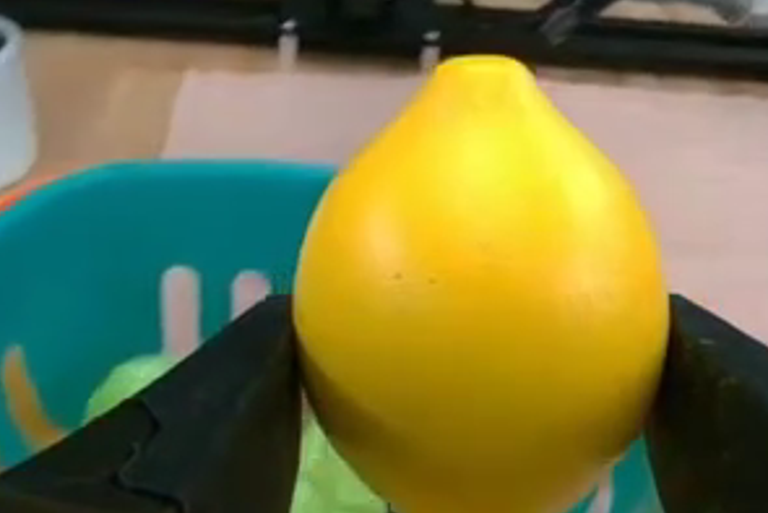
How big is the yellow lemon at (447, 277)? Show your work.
Physical size ≈ 4.5 cm
Opposite edges: (344, 170), (619, 455)
Size in the image = √((619 − 344)² + (455 − 170)²) = 396 px
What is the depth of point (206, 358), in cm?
8.4
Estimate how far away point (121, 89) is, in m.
0.556
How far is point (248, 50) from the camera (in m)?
0.630
